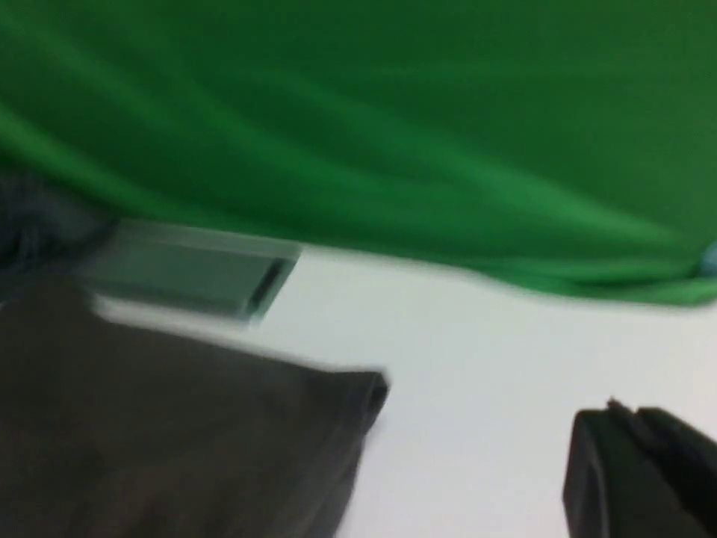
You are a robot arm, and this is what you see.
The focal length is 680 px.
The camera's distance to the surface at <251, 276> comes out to 651 millimetres.
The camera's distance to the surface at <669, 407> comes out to 498 millimetres.
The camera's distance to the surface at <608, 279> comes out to 610 millimetres.
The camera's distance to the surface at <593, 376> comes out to 527 millimetres.
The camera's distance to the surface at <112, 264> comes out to 677 millimetres.
